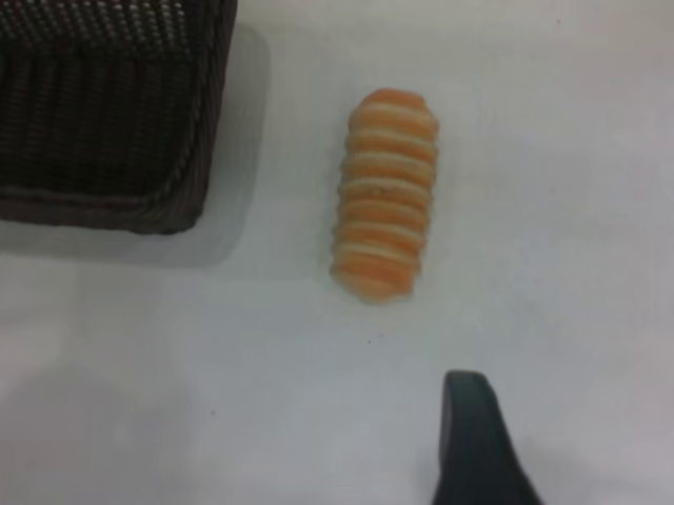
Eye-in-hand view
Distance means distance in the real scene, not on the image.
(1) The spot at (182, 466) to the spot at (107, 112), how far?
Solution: 264 mm
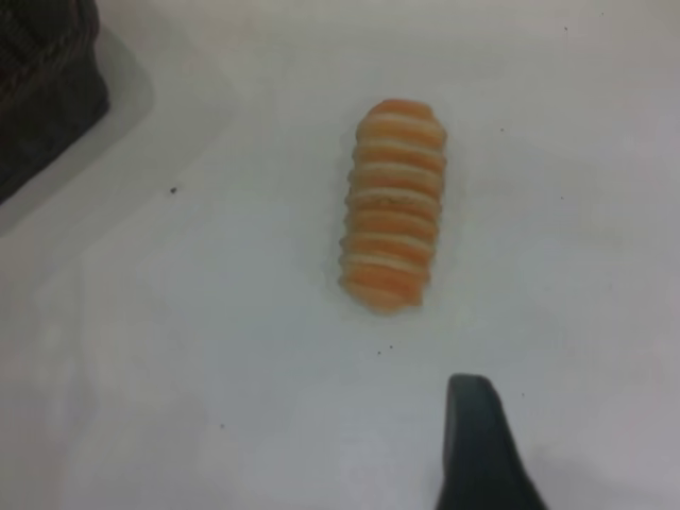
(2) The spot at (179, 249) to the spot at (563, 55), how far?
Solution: 317 mm
